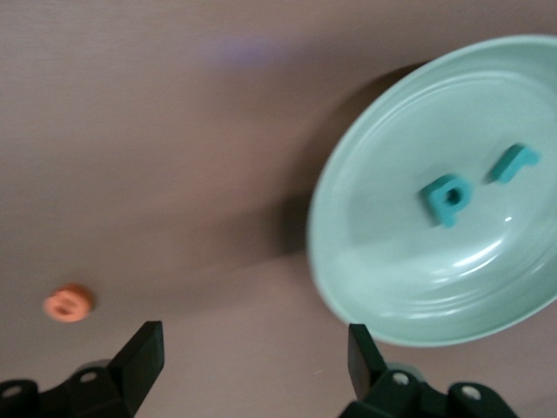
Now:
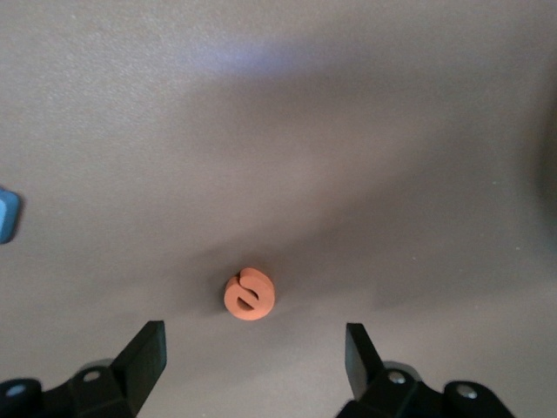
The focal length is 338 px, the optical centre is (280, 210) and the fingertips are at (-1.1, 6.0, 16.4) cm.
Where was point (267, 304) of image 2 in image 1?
[81, 311]
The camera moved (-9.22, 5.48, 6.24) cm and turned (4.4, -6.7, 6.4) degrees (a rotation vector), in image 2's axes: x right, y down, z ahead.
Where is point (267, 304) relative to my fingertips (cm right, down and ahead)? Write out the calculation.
In image 1: (81, 311)
Lens distortion: small
Without the rotation = (81, 311) rotated by (-4.4, 6.7, -6.4) degrees = (140, 352)
Parallax in x = 140 - 267 = -127 px
Pixels from centre = 140 - 280 = -140 px
Depth = (focal length * move right - pixels from centre * move ahead) / parallax = (338 * (-9.22) - (-140) * 6.24) / (-127) = (-3116.36 - (-873.6)) / (-127) = -2242.76 / (-127) = 17.7 cm
Right of the camera = (x - centre x) * depth / focal length = (267 - 280) * 17.7 / 338 = -0.7 cm
Down from the camera = (y - centre y) * depth / focal length = (304 - 210) * 17.7 / 338 = 4.9 cm
Offset = (right, down, depth) - fingertips = (-0.7, 4.9, 17.7) - (-1.1, 6.0, 16.4) = (0.4, -1.1, 1.3) cm
Between the fingers? maybe
